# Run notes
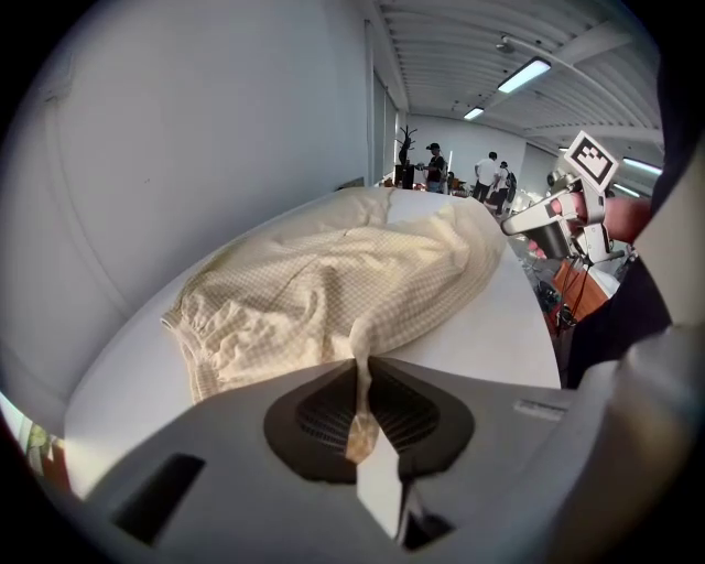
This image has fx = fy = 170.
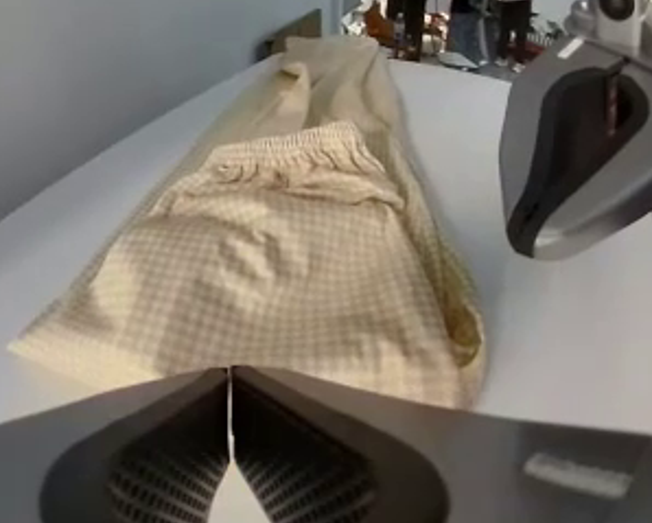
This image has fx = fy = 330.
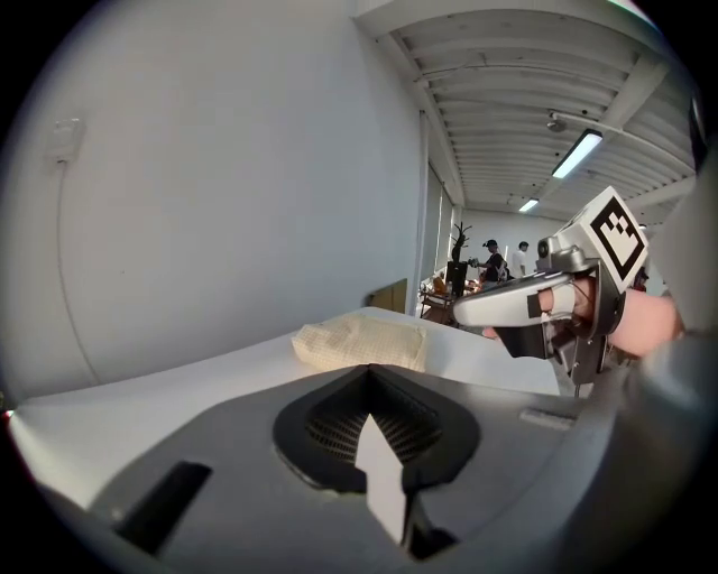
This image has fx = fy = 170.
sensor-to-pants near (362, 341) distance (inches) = 12
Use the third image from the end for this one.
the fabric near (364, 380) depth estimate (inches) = 4
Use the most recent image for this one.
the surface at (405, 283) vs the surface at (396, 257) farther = surface at (405, 283)
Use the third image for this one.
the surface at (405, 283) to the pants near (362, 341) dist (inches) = 45
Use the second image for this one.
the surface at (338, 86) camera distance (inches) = 17
